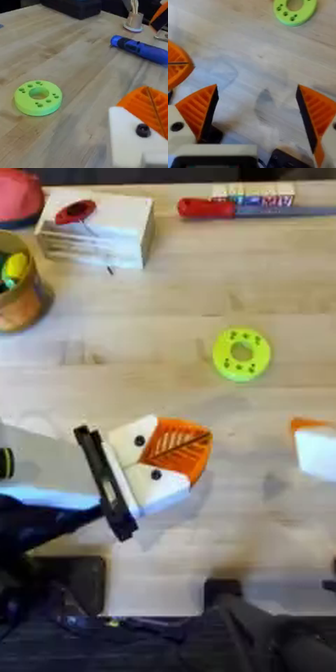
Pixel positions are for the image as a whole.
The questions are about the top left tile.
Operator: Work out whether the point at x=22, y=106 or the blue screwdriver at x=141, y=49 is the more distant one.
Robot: the blue screwdriver at x=141, y=49
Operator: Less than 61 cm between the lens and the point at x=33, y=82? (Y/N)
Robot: Y
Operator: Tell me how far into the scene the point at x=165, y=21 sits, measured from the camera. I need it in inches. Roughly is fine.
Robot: 12 in
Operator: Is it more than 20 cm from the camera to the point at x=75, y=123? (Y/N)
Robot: Y
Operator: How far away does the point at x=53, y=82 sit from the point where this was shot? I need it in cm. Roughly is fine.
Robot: 45 cm
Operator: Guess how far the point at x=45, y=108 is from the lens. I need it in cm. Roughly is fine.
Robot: 36 cm
